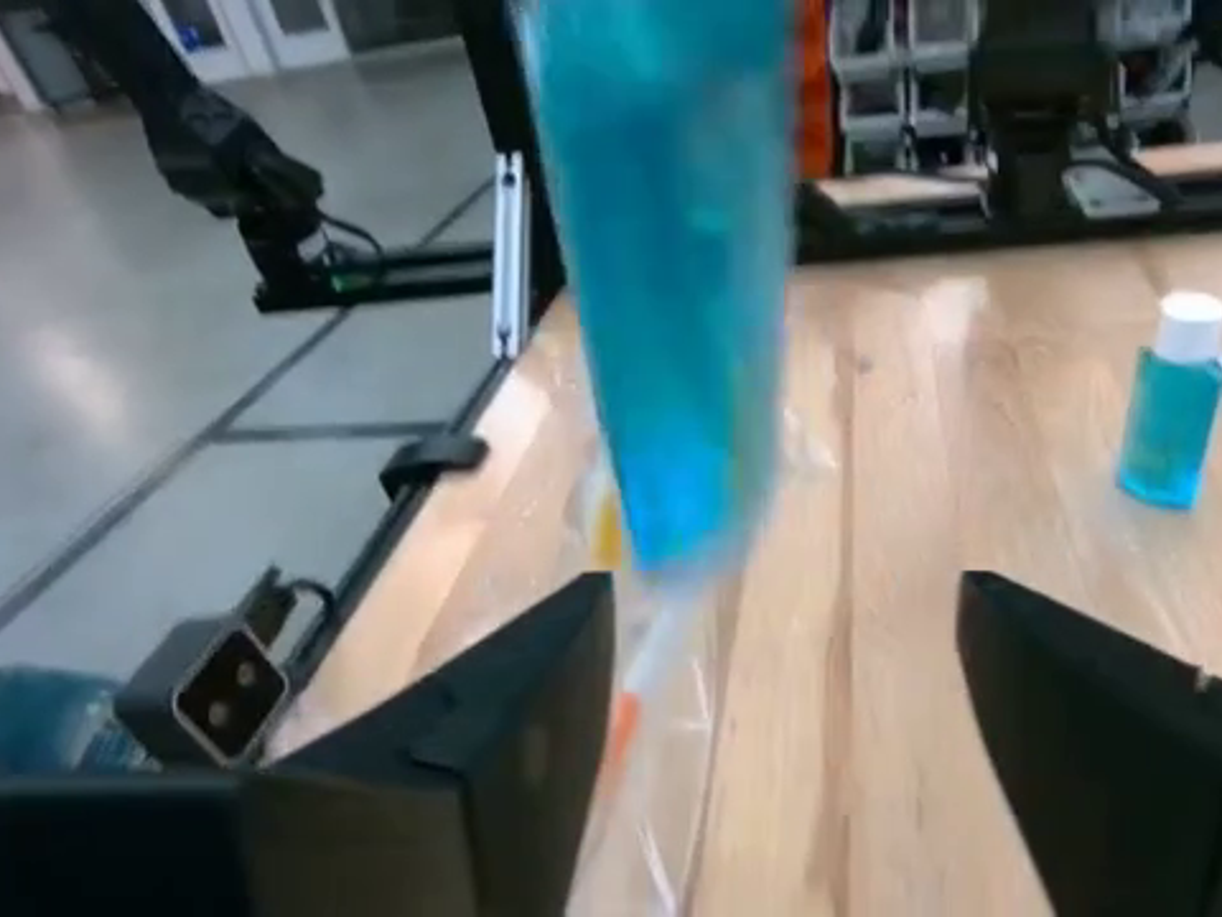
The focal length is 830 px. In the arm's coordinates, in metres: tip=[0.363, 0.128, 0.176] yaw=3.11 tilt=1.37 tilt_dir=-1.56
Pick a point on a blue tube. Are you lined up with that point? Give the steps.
Blue tube: at (660, 72)
Spot straight below the gripper: (784, 603)
Error right in the picture ≈ -0.002 m
Error up in the picture ≈ -0.009 m, after correcting for the viewing angle (in raw pixels, the point is above the landing spot)
Picture right, in the arm's axes = (cos(yaw), sin(yaw)) = (cos(3.11), sin(3.11)) = (-1.000, 0.032)
Picture up, in the arm's axes = (-sin(yaw), cos(yaw)) = (-0.032, -1.000)
Move = error right × picture right + error up × picture up = -0.002 × (-1.000, 0.032) + (-0.009) × (-0.032, -1.000) = (0.002, 0.009) m
Target = tip + move = (0.363, 0.128) + (0.002, 0.009) = (0.365, 0.137) m
Length of the move = √(0.002² + 0.009²) = 0.009 m
Lined up (within 0.02 m)? 0.009 < 0.02, so yes
